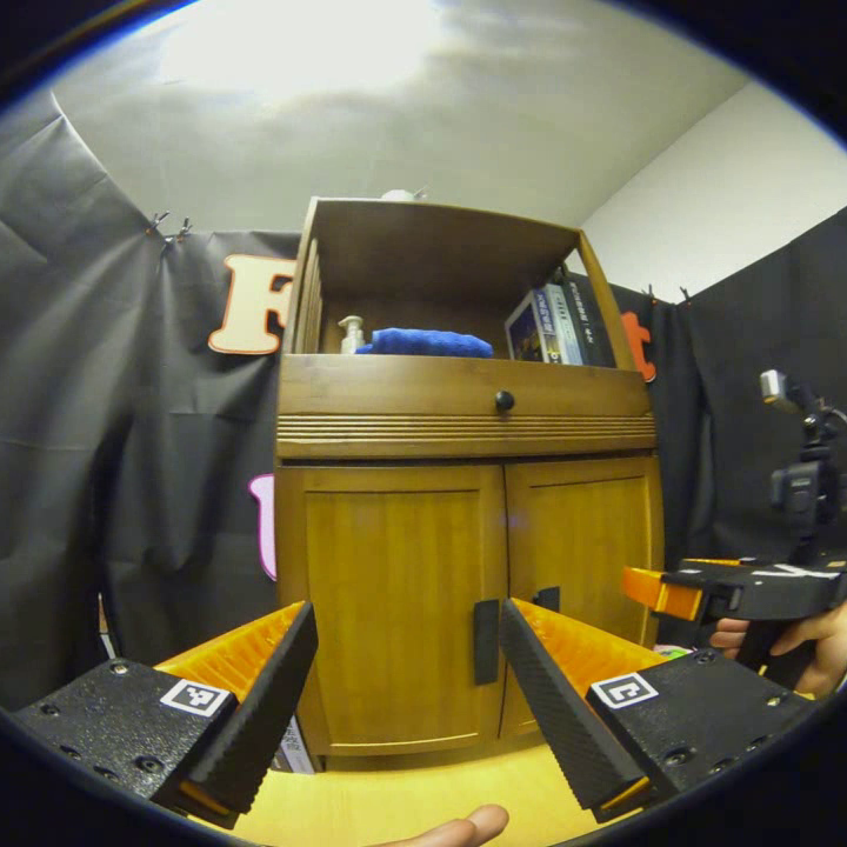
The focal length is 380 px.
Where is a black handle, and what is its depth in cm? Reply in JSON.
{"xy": [485, 609], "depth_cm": 38.4}
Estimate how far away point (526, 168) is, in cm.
156.6
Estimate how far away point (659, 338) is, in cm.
106.2
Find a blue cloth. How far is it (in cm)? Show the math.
Pixel: (407, 342)
Edge pixels: (373, 340), (490, 345)
Apparent size = sqrt((490 - 373)**2 + (345 - 340)**2) = 117 px
Real size ~ 16.8 cm
Depth = focal length * real size / apparent size = 380 * 16.8 / 117 = 54.6 cm
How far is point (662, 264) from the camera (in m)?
1.255
